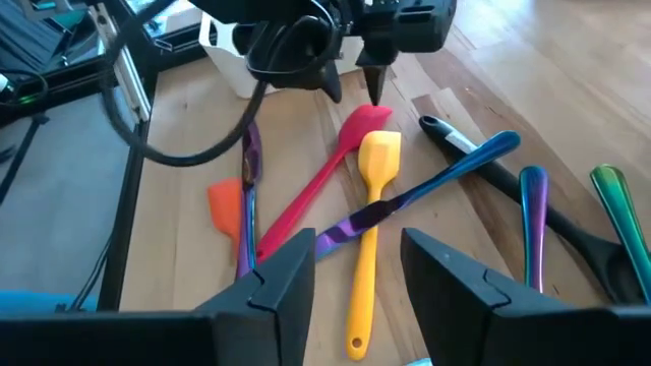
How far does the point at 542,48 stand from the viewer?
36.2 cm

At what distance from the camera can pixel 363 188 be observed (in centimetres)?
30.4

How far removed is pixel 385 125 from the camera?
0.343m

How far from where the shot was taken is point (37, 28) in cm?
232.7

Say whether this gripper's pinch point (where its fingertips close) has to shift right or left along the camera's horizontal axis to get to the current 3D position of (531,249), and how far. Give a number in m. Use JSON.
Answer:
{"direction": "right", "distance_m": 0.129}

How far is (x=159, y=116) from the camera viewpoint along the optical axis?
0.434 meters

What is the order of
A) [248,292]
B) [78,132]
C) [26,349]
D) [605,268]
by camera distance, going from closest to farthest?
[26,349] → [248,292] → [605,268] → [78,132]

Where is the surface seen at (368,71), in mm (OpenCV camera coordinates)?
(31, -94, 278)

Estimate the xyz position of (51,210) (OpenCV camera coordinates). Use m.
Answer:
(-1.359, 0.137, 1.569)

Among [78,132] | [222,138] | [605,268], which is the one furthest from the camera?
[78,132]

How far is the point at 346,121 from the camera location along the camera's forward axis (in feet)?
1.154

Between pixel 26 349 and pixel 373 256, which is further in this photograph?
pixel 373 256

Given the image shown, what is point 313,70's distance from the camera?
214 mm

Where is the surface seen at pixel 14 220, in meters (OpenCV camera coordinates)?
(-1.557, 0.184, 1.591)

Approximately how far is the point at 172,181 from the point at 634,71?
485 mm

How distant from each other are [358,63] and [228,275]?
206mm

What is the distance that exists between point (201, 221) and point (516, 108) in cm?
32.9

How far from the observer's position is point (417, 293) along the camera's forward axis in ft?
0.295

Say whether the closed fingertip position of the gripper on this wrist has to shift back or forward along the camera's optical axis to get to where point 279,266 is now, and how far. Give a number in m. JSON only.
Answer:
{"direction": "back", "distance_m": 0.035}

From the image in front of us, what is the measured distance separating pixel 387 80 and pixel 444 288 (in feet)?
1.125

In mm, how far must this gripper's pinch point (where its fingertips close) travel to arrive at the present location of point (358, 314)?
145

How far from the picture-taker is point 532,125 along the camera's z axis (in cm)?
30.6

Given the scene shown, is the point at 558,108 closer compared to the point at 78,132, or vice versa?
the point at 558,108

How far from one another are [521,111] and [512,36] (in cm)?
12.6

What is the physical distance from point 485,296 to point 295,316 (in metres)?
0.038

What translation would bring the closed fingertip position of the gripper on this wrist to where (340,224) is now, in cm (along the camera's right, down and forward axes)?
(-0.3, 1.6, 16.6)

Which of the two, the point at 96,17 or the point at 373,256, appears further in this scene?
the point at 96,17
